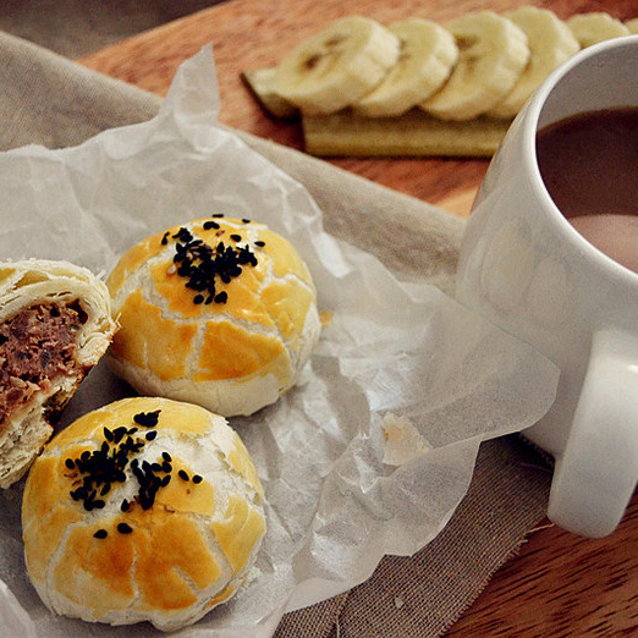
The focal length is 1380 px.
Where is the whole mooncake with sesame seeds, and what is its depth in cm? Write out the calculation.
Pixel: (142, 515)
Edges: (27, 561), (254, 468)
Size in the image = √((254 - 27)² + (561 - 468)²) = 245 px
Real size ≈ 5.9 cm
Distance = focal length × real size / size in the image = 1380 × 5.9 / 245 = 33.2 cm
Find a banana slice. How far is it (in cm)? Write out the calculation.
Pixel: (336, 65)
Edges: (280, 95), (396, 36)
Size in the image = √((396 - 280)² + (95 - 36)²) = 130 px
Real size ≈ 4.0 cm
Distance = focal length × real size / size in the image = 1380 × 4.0 / 130 = 42.5 cm
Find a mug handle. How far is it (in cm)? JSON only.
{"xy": [611, 433], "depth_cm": 29.1}
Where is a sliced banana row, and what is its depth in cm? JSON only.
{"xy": [430, 65], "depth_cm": 42.4}
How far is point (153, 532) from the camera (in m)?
0.33
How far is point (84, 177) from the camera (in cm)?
39.7
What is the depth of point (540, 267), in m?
0.32
